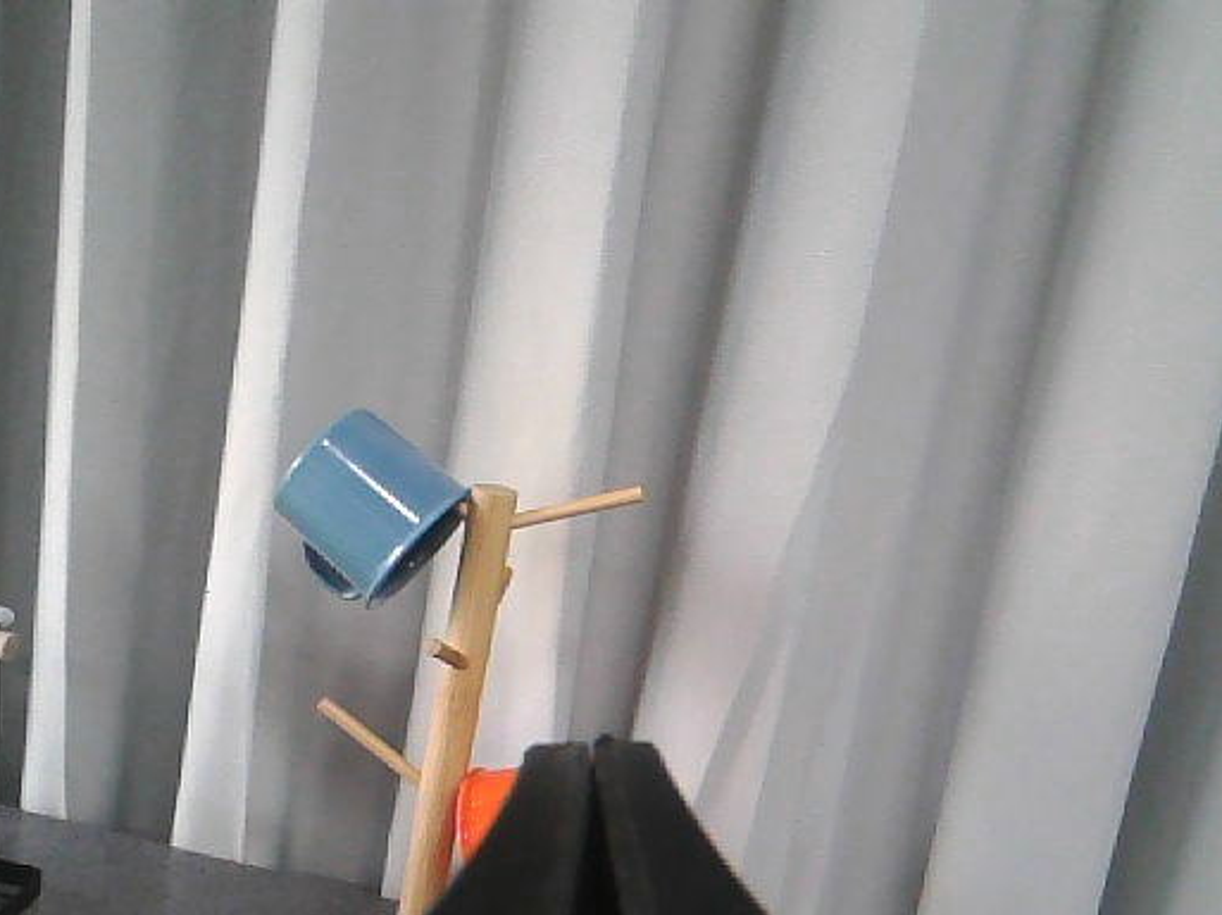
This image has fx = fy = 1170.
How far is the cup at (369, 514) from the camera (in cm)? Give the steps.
True size ≈ 7.4 cm
Endpoints: (298, 457), (424, 558)
Apparent size = sqrt((424 - 298)^2 + (558 - 457)^2) = 161 px
Depth = focal length * true size / apparent size = 1170 * 7.4 / 161 = 53.8 cm
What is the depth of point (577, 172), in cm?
60.9
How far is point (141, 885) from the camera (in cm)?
69.0
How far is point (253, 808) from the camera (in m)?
0.729
